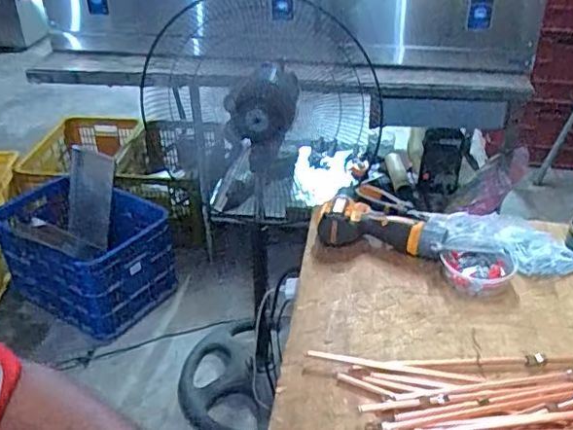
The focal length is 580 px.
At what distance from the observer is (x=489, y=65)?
5.737 feet

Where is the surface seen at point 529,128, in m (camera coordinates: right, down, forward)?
(1.093, -0.387, 2.547)

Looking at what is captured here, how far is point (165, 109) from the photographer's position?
6.921 ft

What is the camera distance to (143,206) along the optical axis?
211.4 cm

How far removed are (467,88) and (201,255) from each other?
3.556 ft

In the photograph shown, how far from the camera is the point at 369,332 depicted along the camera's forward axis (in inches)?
30.93

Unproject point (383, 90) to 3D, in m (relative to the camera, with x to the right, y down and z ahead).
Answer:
(0.291, -0.371, 1.713)

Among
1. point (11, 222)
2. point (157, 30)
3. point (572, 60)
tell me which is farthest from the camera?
point (572, 60)

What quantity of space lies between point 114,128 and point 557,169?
6.389ft

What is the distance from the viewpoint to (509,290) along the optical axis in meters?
0.839

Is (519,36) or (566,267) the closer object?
(566,267)

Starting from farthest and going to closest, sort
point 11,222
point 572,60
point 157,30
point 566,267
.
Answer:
point 572,60 > point 11,222 > point 157,30 > point 566,267

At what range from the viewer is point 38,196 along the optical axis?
2069mm

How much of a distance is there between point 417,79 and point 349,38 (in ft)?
0.787

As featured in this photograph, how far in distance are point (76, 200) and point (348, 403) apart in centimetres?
161.4

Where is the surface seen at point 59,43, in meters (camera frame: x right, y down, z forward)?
(-0.761, -0.577, 1.974)

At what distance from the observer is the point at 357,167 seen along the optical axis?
7.524ft

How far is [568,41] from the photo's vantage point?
238.6cm

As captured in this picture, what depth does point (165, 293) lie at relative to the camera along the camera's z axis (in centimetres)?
205.7

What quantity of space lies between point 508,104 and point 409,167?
52.7 cm

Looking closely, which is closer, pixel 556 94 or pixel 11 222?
pixel 11 222

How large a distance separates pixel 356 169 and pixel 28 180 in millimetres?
1241

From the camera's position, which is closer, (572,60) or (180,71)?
(180,71)
